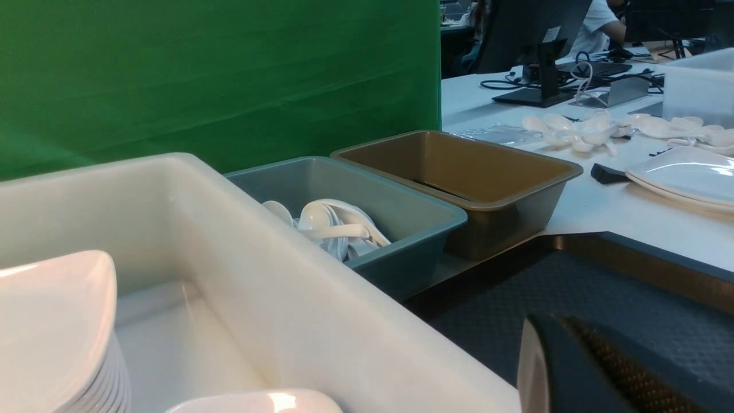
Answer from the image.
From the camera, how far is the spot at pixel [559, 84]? About 1821 millimeters.
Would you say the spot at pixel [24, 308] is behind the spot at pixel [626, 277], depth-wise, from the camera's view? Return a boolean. False
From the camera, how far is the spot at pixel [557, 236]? 692 millimeters.
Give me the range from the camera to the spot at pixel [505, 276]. The depth is 619 millimeters.
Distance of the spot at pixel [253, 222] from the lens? 426 millimeters from the camera.
